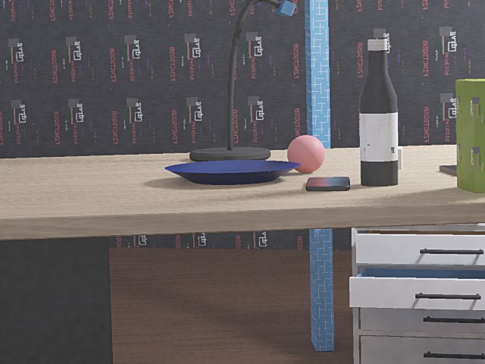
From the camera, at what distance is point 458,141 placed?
81.50 inches

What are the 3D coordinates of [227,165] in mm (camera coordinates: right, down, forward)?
(-26, -29, 2365)

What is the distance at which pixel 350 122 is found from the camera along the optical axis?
5.530 metres

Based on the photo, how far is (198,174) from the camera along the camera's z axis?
2177 millimetres

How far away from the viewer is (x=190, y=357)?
12.342 ft

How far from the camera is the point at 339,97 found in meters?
5.531

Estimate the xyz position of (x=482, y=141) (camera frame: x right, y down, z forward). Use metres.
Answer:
(0.355, -0.060, 1.989)

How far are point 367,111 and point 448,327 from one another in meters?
1.504

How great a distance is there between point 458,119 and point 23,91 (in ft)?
13.204

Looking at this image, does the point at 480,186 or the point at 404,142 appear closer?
the point at 480,186

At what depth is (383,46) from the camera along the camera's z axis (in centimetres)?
211.5

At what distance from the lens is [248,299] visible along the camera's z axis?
4.593m

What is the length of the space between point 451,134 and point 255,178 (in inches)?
131.95

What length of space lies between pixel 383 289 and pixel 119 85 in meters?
2.643

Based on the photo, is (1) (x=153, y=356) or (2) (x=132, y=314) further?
(2) (x=132, y=314)

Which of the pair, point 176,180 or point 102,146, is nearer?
point 176,180

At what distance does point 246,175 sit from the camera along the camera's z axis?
2.170 meters

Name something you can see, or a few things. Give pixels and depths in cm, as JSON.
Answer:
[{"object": "plate", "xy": [233, 168], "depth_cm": 235.7}, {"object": "bottle", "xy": [378, 121], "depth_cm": 211.0}]
